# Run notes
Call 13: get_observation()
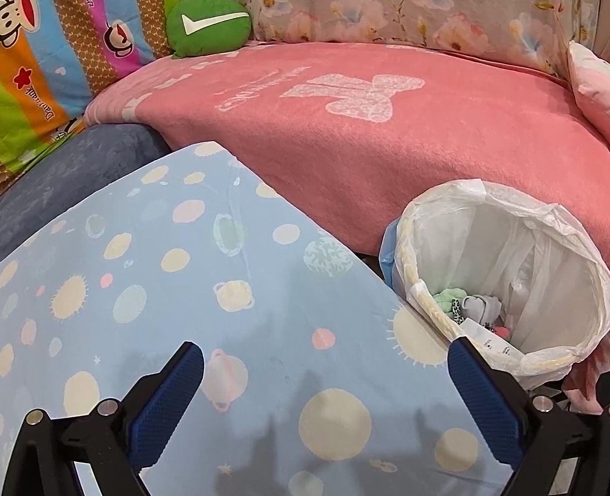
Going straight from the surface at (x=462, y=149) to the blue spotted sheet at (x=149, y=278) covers 42 cm.
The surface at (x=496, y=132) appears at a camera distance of 39 cm.
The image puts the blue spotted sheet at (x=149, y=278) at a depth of 30 cm.
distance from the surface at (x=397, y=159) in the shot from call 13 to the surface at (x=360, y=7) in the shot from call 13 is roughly 78 cm
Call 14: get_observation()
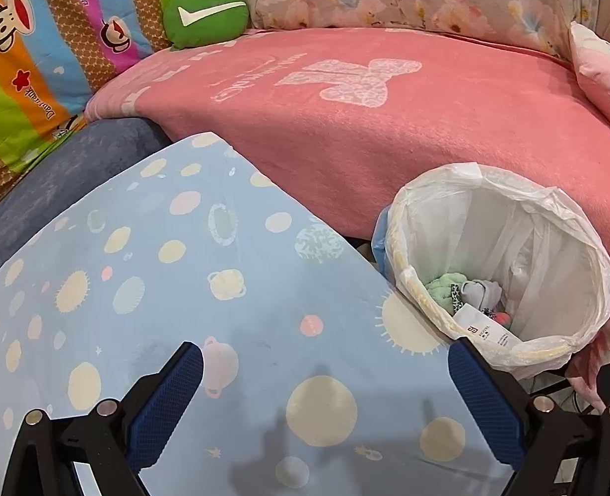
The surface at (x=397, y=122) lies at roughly 37 cm from the camera.
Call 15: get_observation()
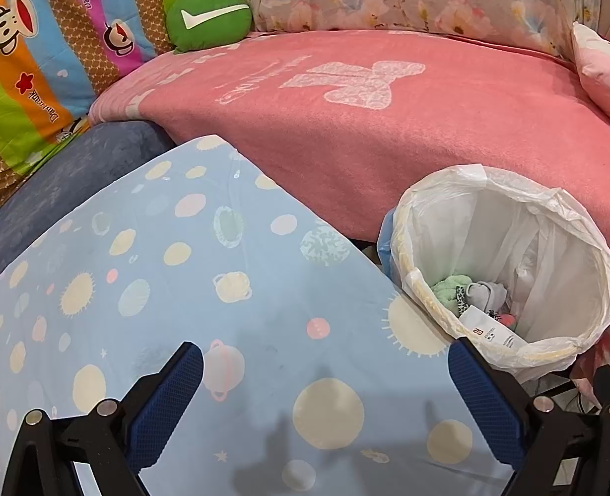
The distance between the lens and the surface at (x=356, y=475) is 16 cm.
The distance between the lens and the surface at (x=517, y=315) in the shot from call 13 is 36 cm.
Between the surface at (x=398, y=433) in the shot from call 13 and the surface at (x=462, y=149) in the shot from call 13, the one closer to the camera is the surface at (x=398, y=433) in the shot from call 13.
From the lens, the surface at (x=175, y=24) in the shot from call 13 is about 90 cm away.
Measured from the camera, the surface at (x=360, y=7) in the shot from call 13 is 77 cm away.
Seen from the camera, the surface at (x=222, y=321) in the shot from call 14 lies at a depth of 26 cm.
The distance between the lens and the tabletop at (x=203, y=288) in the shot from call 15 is 29 cm.
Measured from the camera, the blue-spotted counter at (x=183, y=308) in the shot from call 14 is 27 cm away.
